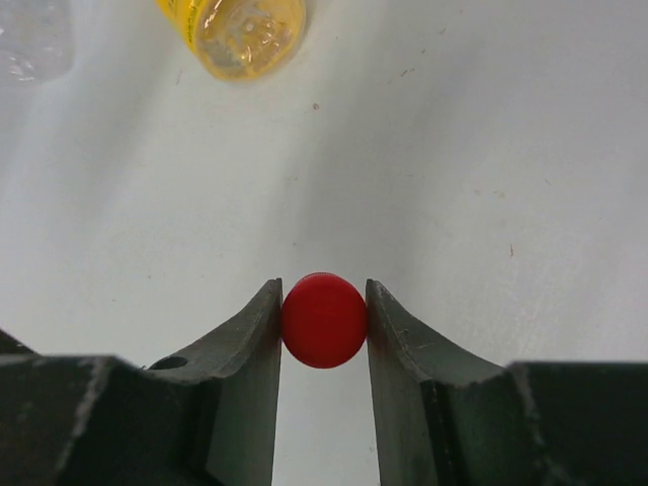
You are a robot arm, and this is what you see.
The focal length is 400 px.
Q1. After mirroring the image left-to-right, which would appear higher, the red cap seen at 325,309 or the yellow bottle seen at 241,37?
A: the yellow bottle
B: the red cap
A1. A

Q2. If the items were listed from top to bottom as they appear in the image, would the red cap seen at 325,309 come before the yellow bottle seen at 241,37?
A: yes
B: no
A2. B

